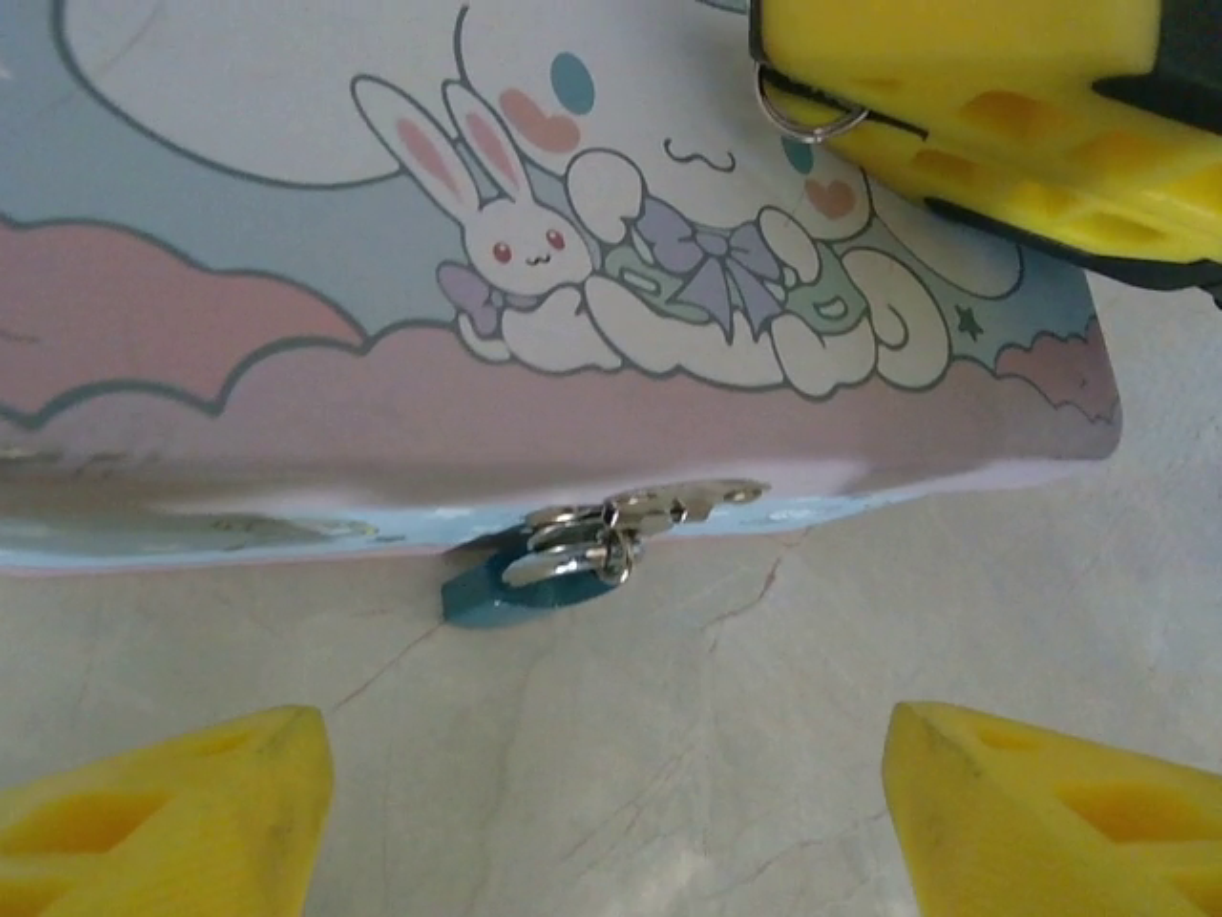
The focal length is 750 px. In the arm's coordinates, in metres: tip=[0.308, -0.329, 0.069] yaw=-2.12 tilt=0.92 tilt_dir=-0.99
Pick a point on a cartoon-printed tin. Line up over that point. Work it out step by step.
Cartoon-printed tin: at (573, 249)
Where the gripper would land: (470, 743)
Gap right in the picture ≈ -0.019 m (as if seen from straight overhead; perspective puts the point's pixel right of the landing spot)
Gap up in the picture ≈ 0.049 m
Picture right, in the arm's axes = (cos(yaw), sin(yaw)) = (cos(-2.12), sin(-2.12)) = (-0.522, -0.853)
Picture up, in the arm's axes = (-sin(yaw), cos(yaw)) = (0.853, -0.522)
Move = gap right × picture right + gap up × picture up = -0.019 × (-0.522, -0.853) + 0.049 × (0.853, -0.522) = (0.052, -0.009) m
Target = tip + move = (0.308, -0.329) + (0.052, -0.009) = (0.360, -0.338) m
Length of the move = √(0.052² + (-0.009)²) = 0.053 m
Already lined up (within 0.02 m)? 0.053 ≥ 0.02, so no
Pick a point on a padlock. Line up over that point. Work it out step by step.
Padlock: at (506, 591)
Where the gripper would land: (470, 743)
Gap right in the picture ≈ -0.005 m (as if seen from straight overhead; perspective puts the point's pixel right of the landing spot)
Gap up in the picture ≈ 0.023 m
Picture right, in the arm's axes = (cos(yaw), sin(yaw)) = (cos(-2.12), sin(-2.12)) = (-0.522, -0.853)
Picture up, in the arm's axes = (-sin(yaw), cos(yaw)) = (0.853, -0.522)
Move = gap right × picture right + gap up × picture up = -0.005 × (-0.522, -0.853) + 0.023 × (0.853, -0.522) = (0.022, -0.008) m
Target = tip + move = (0.308, -0.329) + (0.022, -0.008) = (0.330, -0.337) m
Length of the move = √(0.022² + (-0.008)²) = 0.023 m
Already lined up (within 0.02 m)? 0.023 ≥ 0.02, so no
